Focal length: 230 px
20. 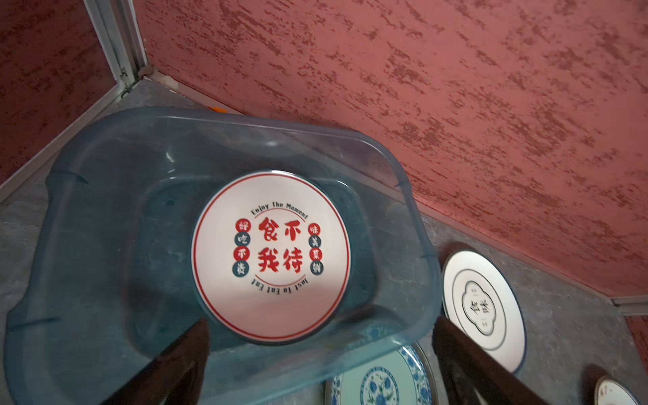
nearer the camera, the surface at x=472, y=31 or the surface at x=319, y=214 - the surface at x=472, y=31
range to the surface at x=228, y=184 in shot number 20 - 11 in
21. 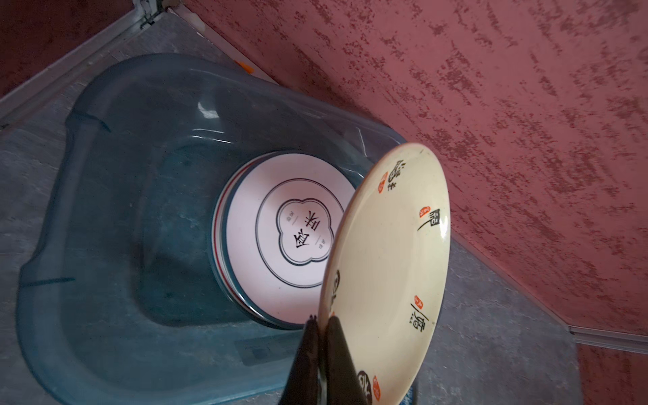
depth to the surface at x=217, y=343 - 9 in
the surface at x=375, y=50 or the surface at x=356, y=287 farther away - the surface at x=375, y=50
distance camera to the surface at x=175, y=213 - 9 in
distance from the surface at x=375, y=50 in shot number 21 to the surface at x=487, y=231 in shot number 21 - 16 in
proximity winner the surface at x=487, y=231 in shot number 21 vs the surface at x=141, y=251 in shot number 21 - the surface at x=141, y=251 in shot number 21
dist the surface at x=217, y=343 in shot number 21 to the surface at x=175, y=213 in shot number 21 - 5 in
